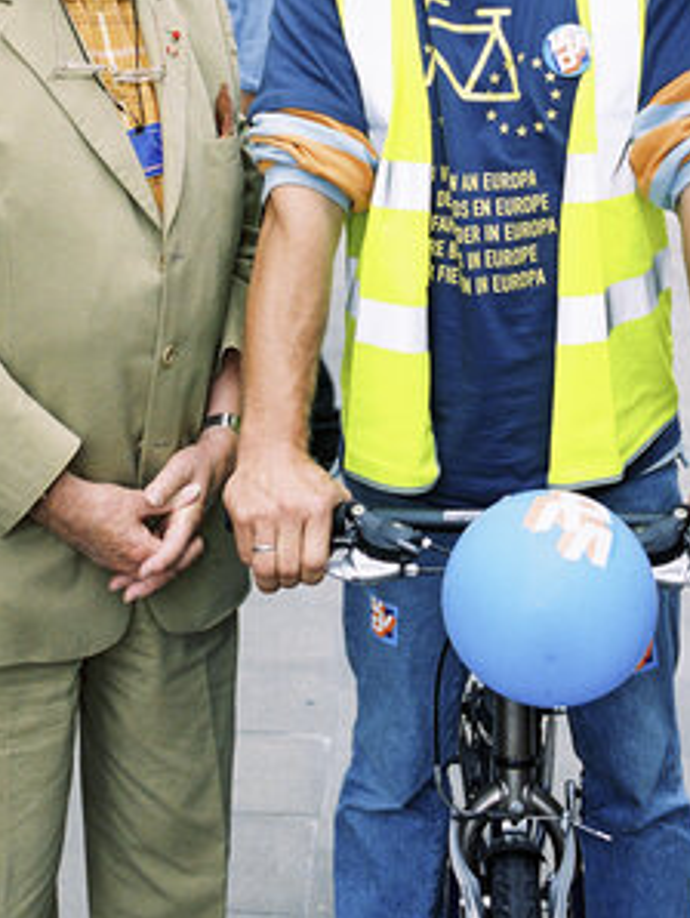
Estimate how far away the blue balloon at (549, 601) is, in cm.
170.2
